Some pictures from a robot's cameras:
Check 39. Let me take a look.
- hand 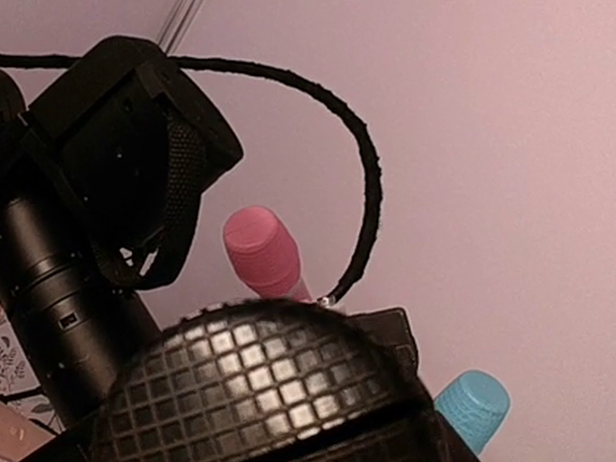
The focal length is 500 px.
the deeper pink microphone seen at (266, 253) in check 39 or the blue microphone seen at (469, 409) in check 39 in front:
The blue microphone
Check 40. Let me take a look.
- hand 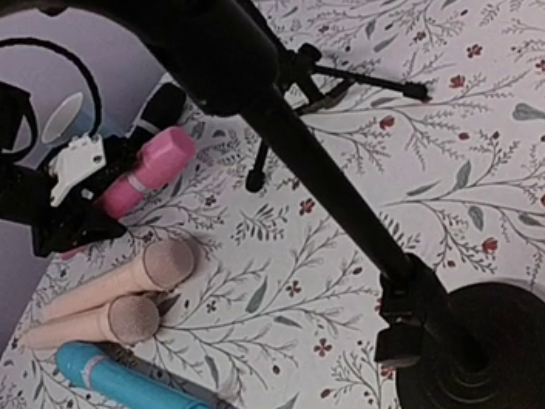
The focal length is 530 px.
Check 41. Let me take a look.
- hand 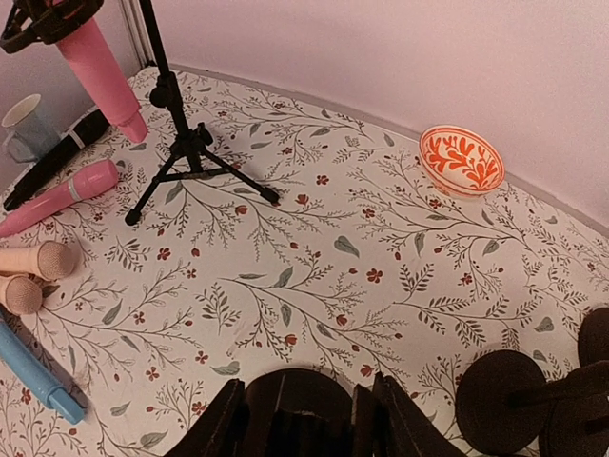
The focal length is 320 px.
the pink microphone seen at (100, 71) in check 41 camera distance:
19.0 cm
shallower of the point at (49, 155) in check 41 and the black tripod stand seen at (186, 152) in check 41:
The black tripod stand seen at (186, 152) in check 41
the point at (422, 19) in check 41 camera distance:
34.3 cm
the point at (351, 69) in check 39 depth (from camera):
67.7 cm
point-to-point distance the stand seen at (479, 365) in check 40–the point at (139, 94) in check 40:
72.0 cm
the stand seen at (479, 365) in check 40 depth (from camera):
28.2 cm
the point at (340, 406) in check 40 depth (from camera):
34.5 cm
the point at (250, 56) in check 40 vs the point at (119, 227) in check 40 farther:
The point at (119, 227) in check 40
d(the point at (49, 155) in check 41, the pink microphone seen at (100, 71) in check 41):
33.9 cm
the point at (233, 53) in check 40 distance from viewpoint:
11.7 cm
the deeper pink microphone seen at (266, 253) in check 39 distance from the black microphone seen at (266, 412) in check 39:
24.5 cm
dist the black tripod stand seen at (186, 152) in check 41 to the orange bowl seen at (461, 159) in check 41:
35.4 cm
